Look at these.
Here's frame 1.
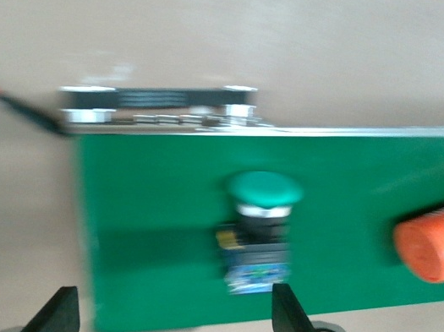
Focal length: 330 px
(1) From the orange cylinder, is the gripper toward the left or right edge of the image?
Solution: Left.
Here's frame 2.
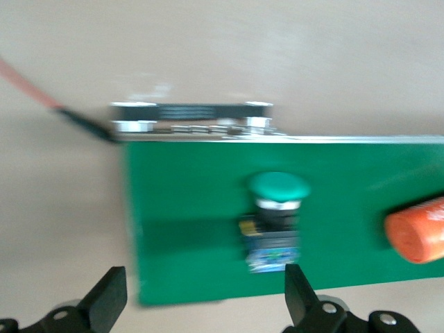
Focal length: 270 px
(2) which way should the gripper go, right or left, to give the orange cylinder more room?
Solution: Left.
